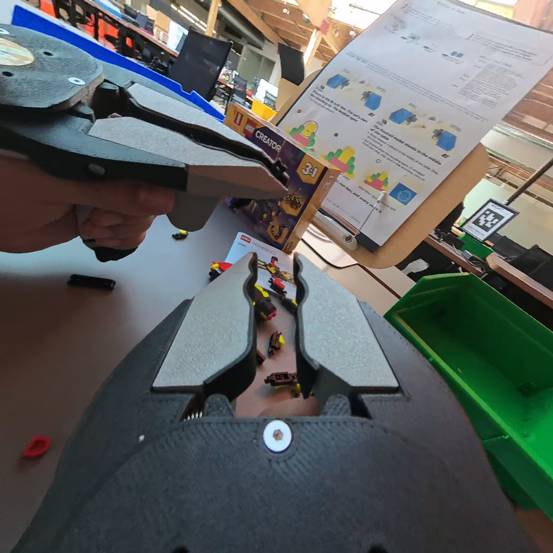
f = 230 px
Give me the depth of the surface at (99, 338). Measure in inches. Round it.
6 inches

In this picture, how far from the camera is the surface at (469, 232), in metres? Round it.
2.00 metres

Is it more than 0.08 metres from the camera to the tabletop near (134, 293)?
yep

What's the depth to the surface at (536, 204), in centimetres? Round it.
478 centimetres

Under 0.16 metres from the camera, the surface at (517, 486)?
nope

